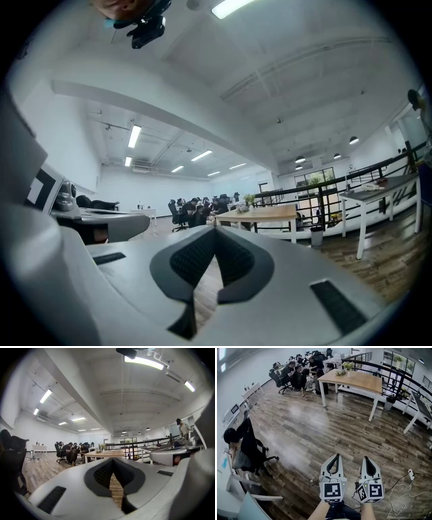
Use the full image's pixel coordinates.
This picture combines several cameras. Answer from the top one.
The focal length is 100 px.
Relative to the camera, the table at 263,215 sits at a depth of 1.28 m.
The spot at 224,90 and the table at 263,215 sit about 2.71 m from each other.
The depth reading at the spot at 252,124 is 3.71 m.
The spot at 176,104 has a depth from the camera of 1.28 m.
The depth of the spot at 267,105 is 2.78 m.
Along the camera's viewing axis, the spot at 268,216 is 1.15 m out.
